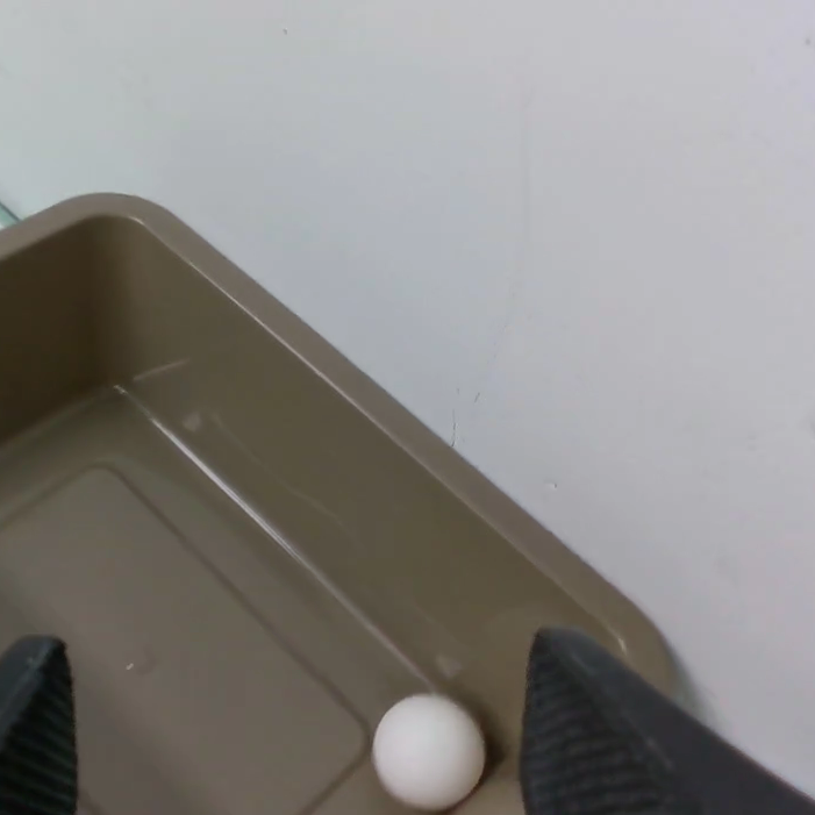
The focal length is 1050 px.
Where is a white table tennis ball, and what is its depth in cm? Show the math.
Pixel: (428, 736)
Endpoints: (387, 712), (469, 793)
Apparent span = √((469 - 387)² + (793 - 712)²) = 115 px
True span ≈ 4.0 cm
Depth = focal length · true span / apparent span = 1050 · 4.0 / 115 = 36.5 cm
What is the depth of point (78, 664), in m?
0.41
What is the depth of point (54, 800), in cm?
10.5
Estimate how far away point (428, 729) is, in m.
0.38
